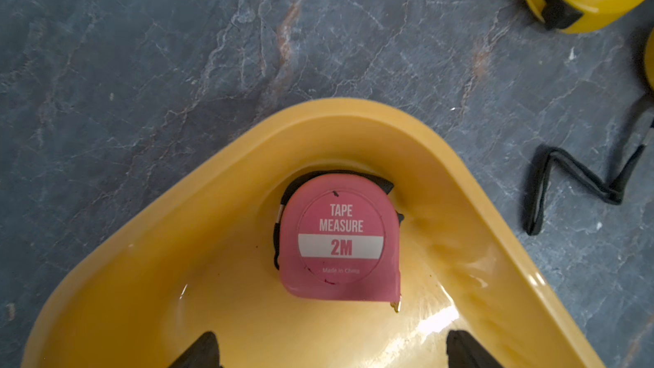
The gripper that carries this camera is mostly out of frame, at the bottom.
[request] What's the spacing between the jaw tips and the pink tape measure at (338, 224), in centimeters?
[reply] 5.1 centimeters.
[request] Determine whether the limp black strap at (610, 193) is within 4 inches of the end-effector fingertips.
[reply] Nope.
